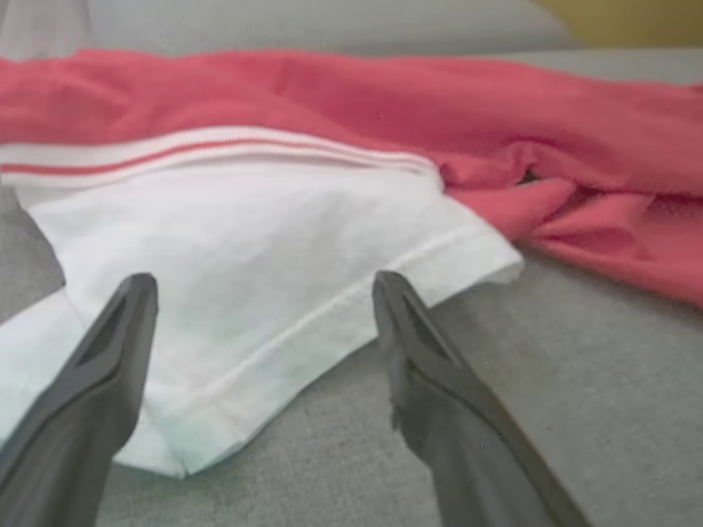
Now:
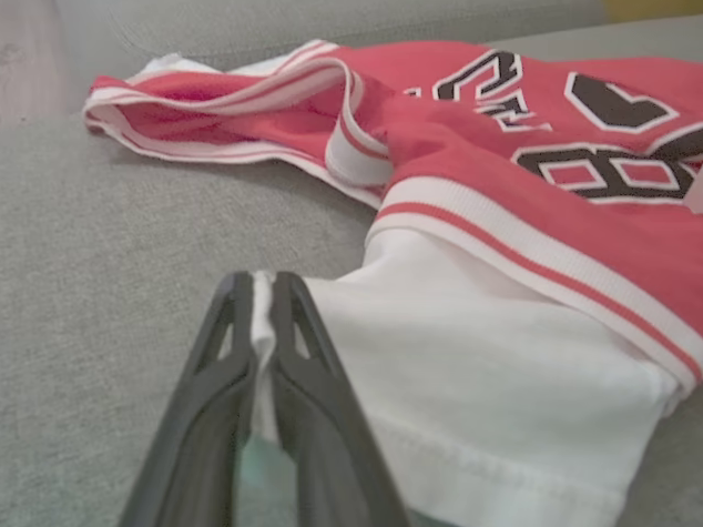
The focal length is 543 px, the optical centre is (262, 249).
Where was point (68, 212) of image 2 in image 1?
hidden
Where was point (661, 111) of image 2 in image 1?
moved
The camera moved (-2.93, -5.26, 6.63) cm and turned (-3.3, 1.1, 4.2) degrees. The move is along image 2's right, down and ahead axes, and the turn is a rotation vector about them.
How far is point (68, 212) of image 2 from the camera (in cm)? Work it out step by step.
Same point in image 1: hidden, so can't triangulate
Depth ≈ 21.4 cm
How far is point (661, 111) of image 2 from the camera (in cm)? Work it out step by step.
Same point in image 1: it moved, so can't triangulate
Depth ≈ 20.0 cm
